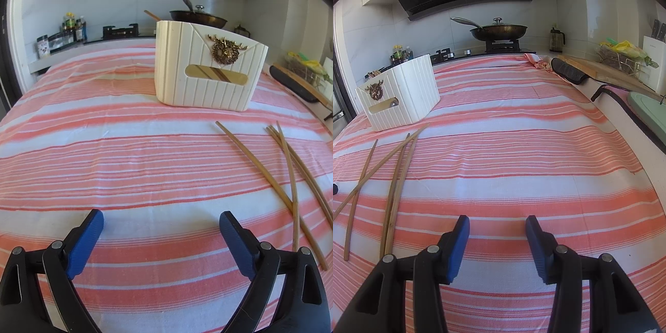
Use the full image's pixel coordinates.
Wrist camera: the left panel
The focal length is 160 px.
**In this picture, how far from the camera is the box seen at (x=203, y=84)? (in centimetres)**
20 cm.

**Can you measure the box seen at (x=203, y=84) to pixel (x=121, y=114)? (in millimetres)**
120 mm.

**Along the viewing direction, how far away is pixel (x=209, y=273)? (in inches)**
4 in.

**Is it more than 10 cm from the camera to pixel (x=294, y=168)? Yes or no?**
Yes.

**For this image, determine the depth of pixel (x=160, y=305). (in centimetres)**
7 cm.

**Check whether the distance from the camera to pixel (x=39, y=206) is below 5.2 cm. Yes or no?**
No.

